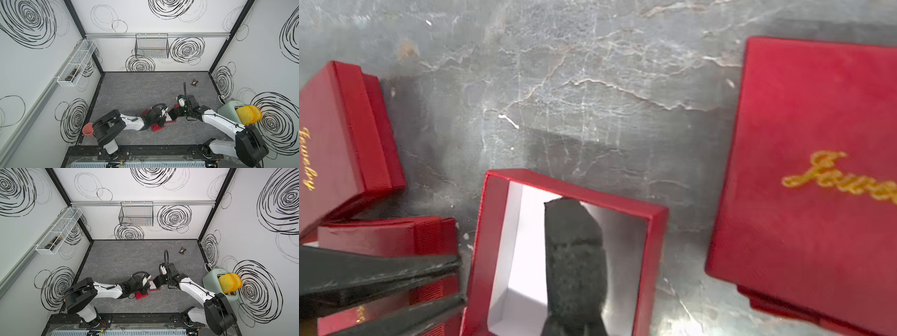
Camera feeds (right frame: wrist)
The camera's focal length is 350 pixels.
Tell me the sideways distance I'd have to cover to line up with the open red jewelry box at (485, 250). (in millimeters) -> 43 left
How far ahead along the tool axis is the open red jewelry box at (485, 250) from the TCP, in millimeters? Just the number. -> 66
